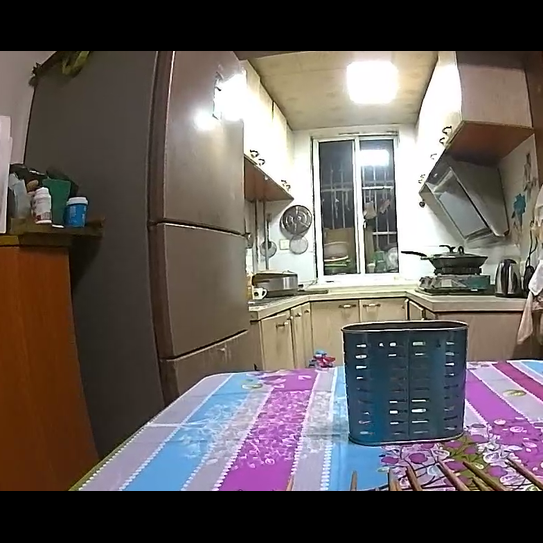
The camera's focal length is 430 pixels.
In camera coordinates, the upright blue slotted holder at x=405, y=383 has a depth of 0.46 meters.
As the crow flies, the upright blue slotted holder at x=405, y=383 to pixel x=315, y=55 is 2.54 meters.
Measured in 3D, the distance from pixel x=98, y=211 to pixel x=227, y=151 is 0.50 meters.
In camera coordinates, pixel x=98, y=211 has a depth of 1.15 meters.
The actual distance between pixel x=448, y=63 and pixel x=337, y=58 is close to 0.77 meters.
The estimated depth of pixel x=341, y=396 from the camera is 0.68 meters.
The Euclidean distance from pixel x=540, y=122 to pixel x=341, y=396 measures 1.72 meters.
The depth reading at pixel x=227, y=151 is 1.46 meters.
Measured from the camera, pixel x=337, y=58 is 2.53 meters away.
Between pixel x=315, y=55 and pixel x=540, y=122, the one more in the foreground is pixel x=540, y=122.
